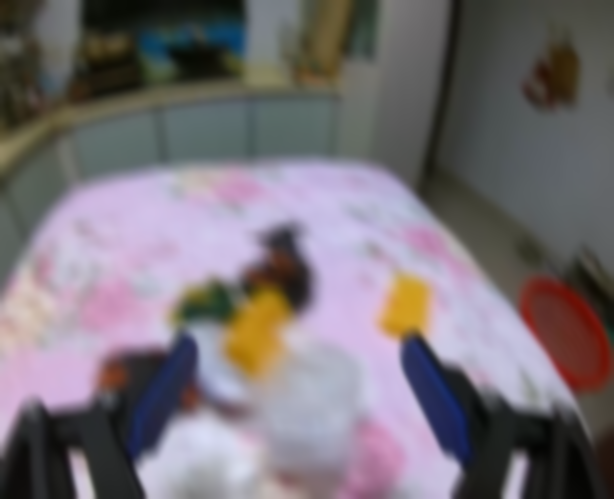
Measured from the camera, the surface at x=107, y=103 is 83.1 cm away.
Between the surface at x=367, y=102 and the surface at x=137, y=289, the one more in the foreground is the surface at x=137, y=289.
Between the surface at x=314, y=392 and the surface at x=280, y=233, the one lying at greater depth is the surface at x=280, y=233.
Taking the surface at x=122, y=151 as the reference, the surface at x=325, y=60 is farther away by 17.7 cm.
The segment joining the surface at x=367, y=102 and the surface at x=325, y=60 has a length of 32.8 cm.
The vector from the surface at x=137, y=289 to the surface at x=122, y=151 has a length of 95.3 cm.
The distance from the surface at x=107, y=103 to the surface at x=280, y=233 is 104.1 cm.
